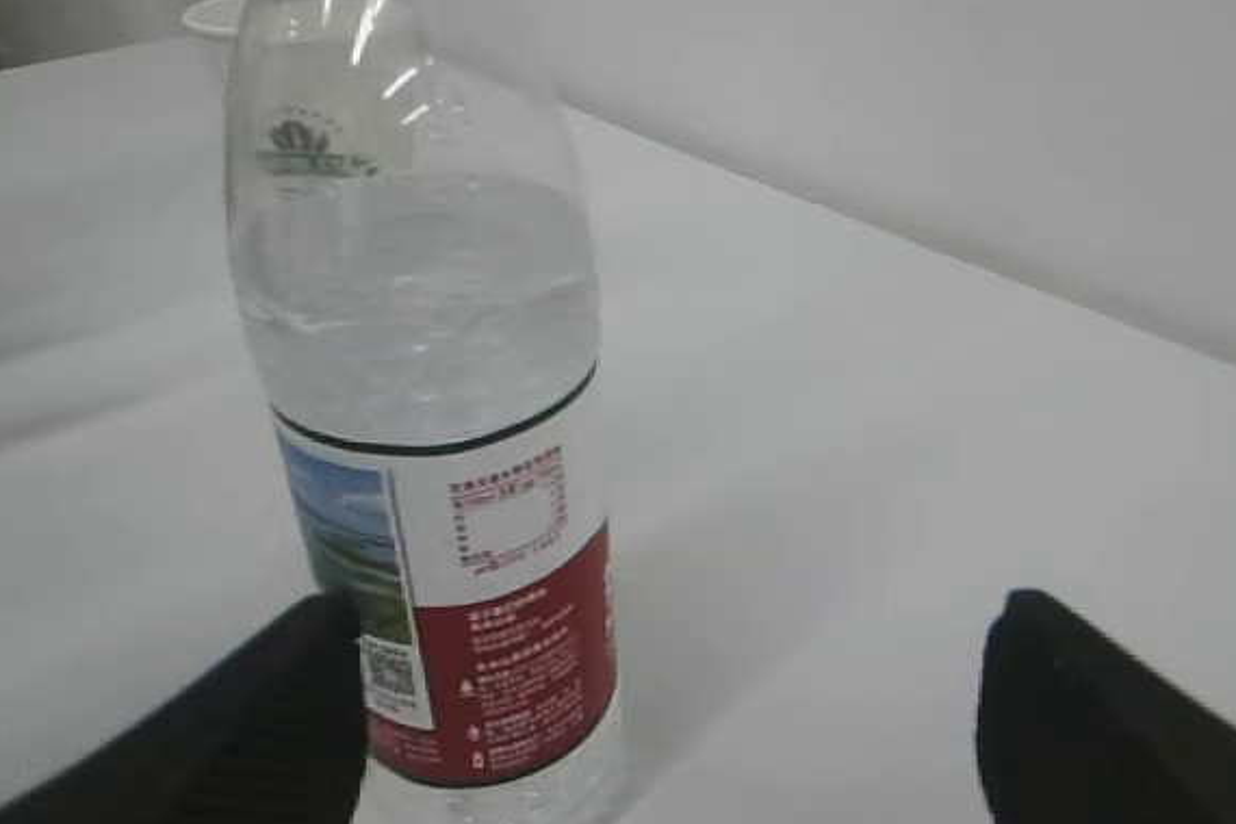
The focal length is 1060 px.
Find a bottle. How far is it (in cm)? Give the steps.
Position in the image: (408, 235)
Edges: (277, 421), (594, 359)
Span in pixels = sqrt((594 - 277)**2 + (421 - 359)**2) = 323 px
Actual span ~ 5.5 cm
Distance = focal length * actual span / span in pixels = 1060 * 5.5 / 323 = 18.0 cm
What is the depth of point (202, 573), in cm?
33.5
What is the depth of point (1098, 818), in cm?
8.6
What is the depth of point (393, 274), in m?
0.170
